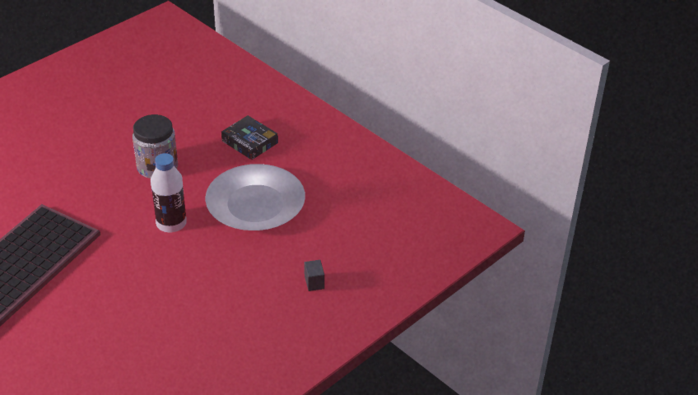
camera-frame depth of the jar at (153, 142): 2.02 metres.
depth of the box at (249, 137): 2.13 metres.
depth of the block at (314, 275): 1.85 metres.
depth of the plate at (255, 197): 2.04 metres.
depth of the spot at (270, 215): 2.00 metres.
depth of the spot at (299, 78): 2.53 metres.
